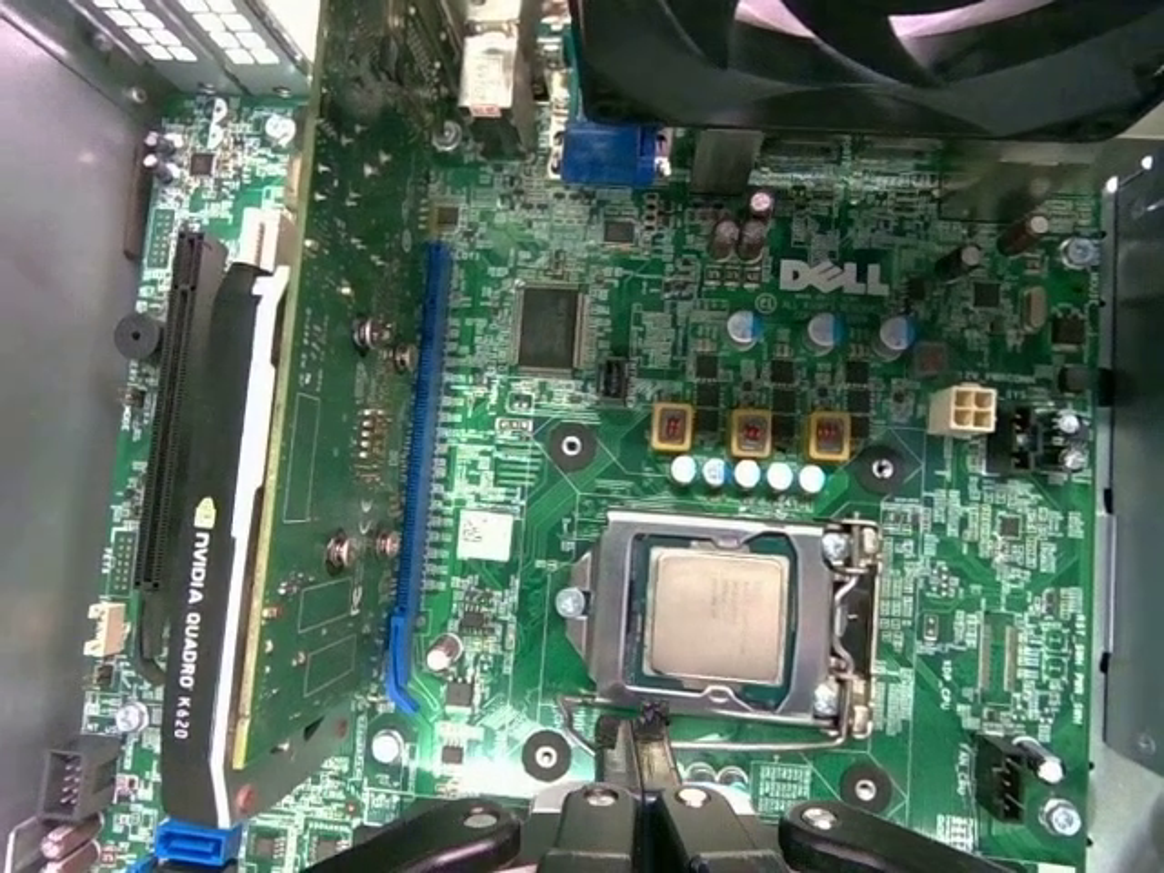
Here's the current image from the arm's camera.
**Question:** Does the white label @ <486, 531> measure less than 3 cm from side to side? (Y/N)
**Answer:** Y

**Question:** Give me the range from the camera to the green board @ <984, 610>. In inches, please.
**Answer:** roughly 6.6 in

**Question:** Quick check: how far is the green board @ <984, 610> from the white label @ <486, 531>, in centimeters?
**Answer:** roughly 12.0 cm

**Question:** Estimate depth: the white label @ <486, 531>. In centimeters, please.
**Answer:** roughly 17.8 cm

